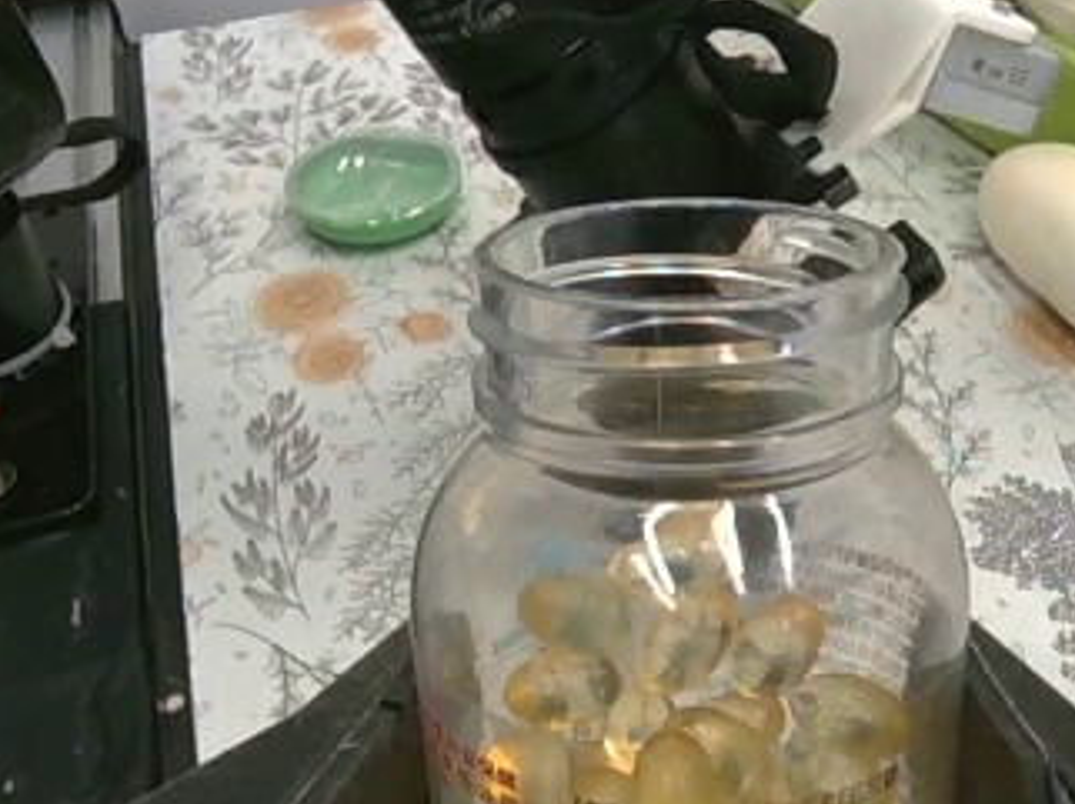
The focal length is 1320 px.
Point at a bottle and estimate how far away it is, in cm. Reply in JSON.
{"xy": [692, 602], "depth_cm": 10.1}
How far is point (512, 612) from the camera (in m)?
0.104
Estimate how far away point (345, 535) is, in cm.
44.3
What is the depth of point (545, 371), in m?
0.094
